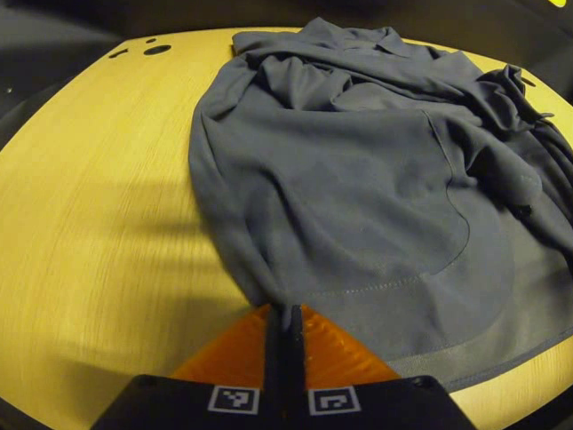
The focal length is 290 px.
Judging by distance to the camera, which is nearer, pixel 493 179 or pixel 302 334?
pixel 302 334

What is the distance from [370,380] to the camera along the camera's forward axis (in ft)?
0.263

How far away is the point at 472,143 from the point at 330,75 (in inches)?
6.38

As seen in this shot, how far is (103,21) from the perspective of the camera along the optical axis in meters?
0.382

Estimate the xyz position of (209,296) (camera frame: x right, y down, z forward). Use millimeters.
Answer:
(-46, 56, 159)

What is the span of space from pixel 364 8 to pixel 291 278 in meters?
0.588

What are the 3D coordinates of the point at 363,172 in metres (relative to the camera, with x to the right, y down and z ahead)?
(0.058, -0.035, 0.205)

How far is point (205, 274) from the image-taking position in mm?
168

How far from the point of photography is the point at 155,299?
155 mm

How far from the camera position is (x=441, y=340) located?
0.453 feet

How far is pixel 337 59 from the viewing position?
10.16 inches

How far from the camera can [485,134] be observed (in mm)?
177

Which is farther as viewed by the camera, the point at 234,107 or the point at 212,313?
the point at 234,107

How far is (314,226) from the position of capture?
0.583 ft

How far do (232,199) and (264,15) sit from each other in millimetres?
507

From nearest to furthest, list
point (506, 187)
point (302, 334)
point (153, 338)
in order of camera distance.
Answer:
point (302, 334) → point (153, 338) → point (506, 187)

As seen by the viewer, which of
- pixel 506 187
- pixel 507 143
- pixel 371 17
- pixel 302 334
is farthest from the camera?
pixel 371 17

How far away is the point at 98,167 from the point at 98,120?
3.99 inches

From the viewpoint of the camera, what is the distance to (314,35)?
1.324 feet

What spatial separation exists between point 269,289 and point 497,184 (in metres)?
0.199

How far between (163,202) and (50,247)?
10.9 cm

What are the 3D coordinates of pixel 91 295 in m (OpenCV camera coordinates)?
(-0.129, 0.064, 0.151)

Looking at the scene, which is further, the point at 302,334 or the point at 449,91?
the point at 449,91
